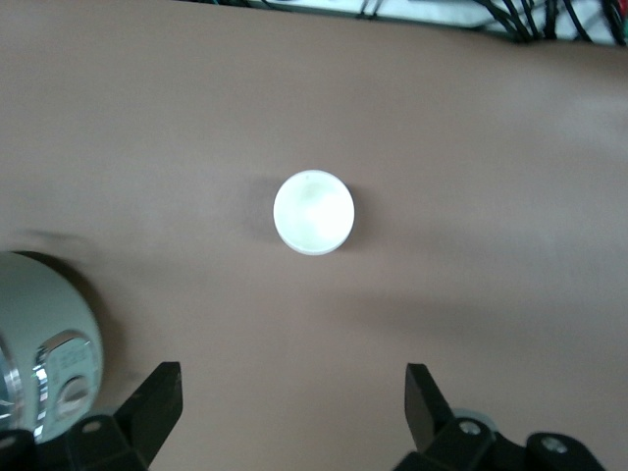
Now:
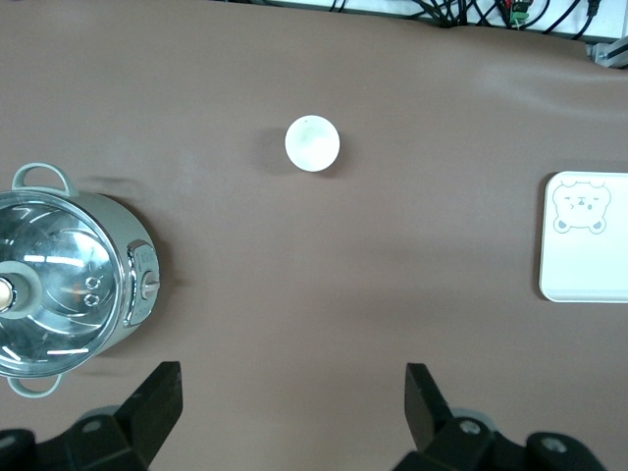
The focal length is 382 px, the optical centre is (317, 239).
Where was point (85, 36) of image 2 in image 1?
[30, 47]
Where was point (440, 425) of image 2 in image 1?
on the gripper
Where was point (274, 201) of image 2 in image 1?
[263, 277]
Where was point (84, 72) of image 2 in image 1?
[27, 93]
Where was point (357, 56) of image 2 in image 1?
[391, 82]
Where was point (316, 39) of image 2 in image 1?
[334, 57]
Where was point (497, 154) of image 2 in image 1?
[588, 229]
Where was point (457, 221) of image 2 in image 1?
[523, 321]
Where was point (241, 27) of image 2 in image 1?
[233, 39]
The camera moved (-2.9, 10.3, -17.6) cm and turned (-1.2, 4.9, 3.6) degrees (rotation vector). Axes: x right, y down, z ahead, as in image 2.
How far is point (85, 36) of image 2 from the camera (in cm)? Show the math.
In image 1: (30, 47)
Lens distortion: small
Corrected for the turn = (30, 47) rotated by (1.2, -4.9, -3.6) degrees = (-42, 43)
Disparity in x = -42 - 85 = -127 px
Pixels from centre = -42 - 317 = -359 px
Depth = (focal length * move right - pixels from centre * move ahead) / disparity = (382 * (-2.9) - (-359) * (-17.6)) / (-127) = (-1107.8 - 6318.4) / (-127) = -7426.2 / (-127) = 58.5 cm
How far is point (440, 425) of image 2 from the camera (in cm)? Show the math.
In image 1: it moves with the camera, so can't triangulate
Depth by eye ≈ 11.2 cm
